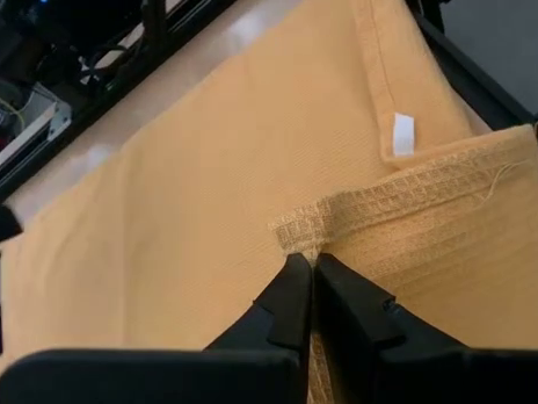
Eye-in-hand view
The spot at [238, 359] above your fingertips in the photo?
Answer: No.
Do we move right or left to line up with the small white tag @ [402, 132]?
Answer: Right.
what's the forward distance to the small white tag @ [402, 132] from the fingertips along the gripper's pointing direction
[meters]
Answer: 0.141 m.
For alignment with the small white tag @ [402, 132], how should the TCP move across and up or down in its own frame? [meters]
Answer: 0.067 m to the right, 0.022 m up.
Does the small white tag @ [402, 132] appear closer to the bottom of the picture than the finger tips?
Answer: No.
